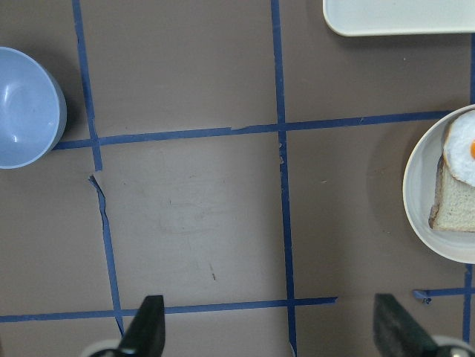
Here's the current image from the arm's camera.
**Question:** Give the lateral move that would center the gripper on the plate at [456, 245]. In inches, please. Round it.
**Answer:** Just about 10 in right.

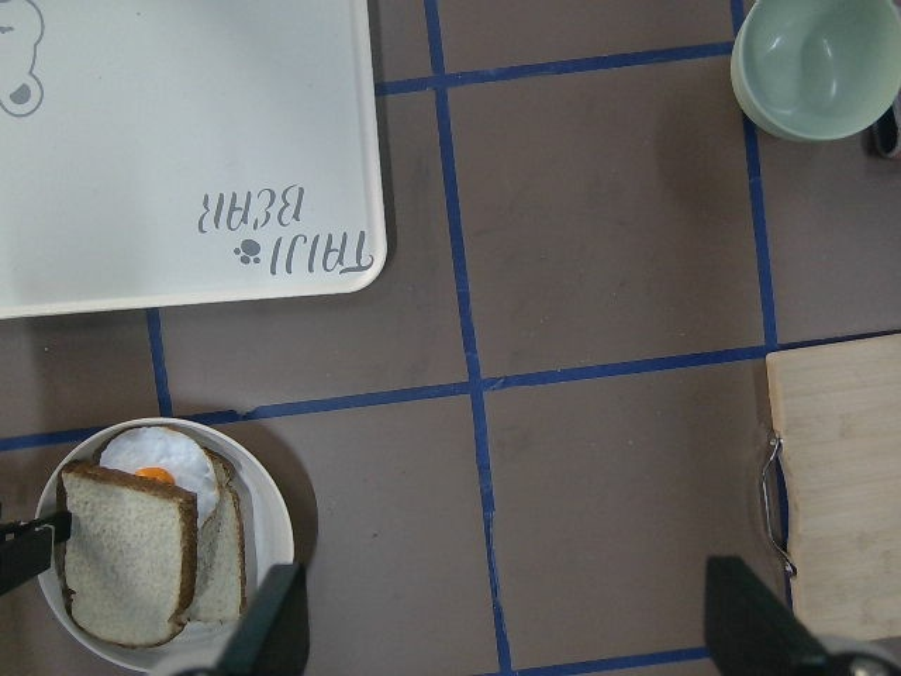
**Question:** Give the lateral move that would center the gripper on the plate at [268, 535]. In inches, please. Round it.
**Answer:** Just about 6 in left.

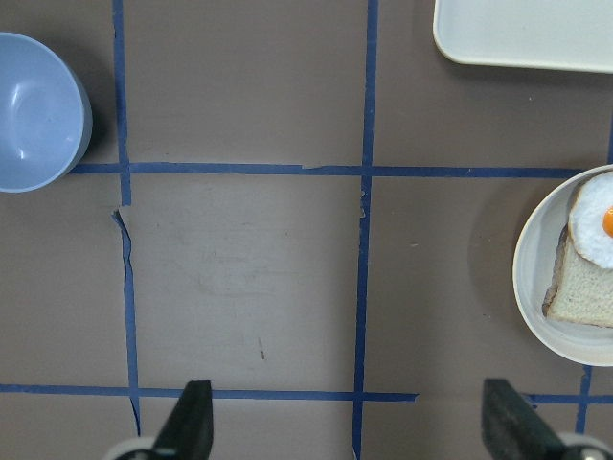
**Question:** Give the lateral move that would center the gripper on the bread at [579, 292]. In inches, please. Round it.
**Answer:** Just about 10 in right.

